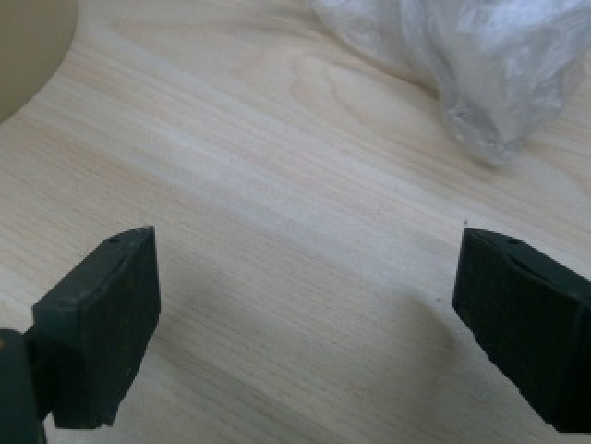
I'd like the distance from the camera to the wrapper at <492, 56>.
11.5 cm

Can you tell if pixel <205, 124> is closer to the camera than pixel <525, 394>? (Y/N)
N

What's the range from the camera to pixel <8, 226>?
11.7 cm

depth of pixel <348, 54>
15.9 cm

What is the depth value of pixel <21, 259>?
11.3 cm

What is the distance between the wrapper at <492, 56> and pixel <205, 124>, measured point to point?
9.0 cm

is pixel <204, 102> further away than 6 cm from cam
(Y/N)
Y

